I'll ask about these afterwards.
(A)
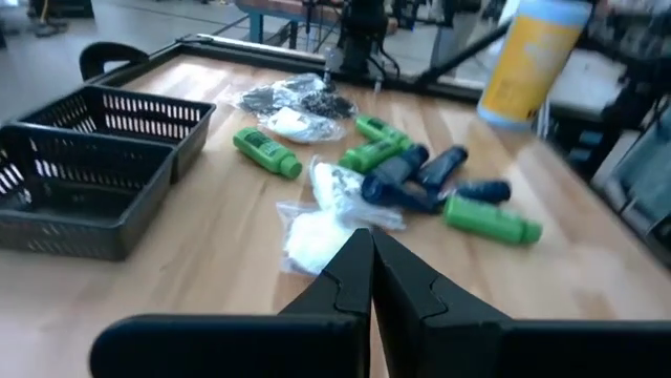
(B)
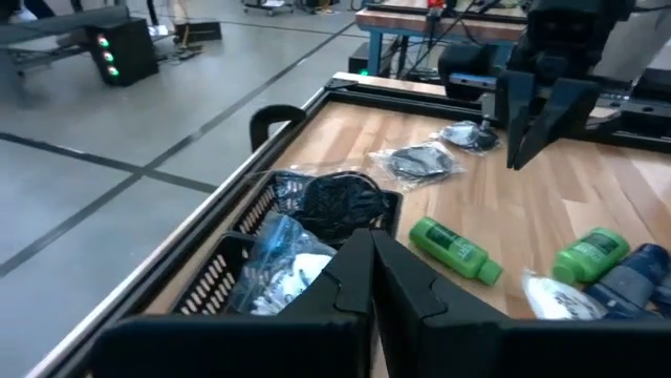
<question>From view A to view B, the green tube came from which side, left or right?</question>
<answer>left</answer>
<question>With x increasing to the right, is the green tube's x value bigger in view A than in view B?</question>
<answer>no</answer>
